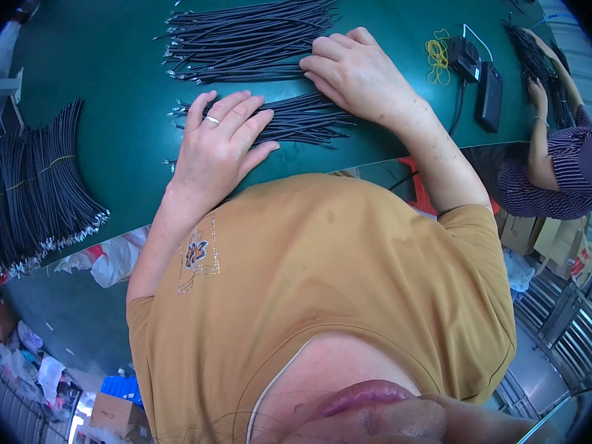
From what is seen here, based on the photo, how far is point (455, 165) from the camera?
9.47 inches

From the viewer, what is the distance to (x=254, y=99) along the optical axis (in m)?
0.242

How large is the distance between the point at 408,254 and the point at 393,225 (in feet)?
0.120

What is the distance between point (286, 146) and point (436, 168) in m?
0.203

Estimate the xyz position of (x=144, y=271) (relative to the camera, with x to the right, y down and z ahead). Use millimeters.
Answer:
(-220, 71, 271)

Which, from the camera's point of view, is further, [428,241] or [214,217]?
[214,217]

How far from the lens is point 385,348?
0.421ft

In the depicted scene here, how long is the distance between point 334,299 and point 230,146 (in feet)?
0.589

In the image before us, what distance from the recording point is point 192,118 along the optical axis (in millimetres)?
219

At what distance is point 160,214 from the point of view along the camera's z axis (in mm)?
254

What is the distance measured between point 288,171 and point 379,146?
14.3cm

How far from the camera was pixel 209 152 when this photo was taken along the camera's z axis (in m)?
0.220

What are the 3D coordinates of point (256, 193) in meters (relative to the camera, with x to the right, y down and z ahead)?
(-0.047, -0.034, 0.265)

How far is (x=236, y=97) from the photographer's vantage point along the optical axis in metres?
0.231

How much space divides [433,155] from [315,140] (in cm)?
15.7

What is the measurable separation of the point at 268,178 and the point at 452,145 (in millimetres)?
254

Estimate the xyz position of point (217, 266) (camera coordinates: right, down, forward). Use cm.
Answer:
(-7.1, 4.1, 19.6)

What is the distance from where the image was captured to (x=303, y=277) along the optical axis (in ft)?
0.585

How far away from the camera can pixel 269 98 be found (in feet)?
0.865

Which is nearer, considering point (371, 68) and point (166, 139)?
point (371, 68)
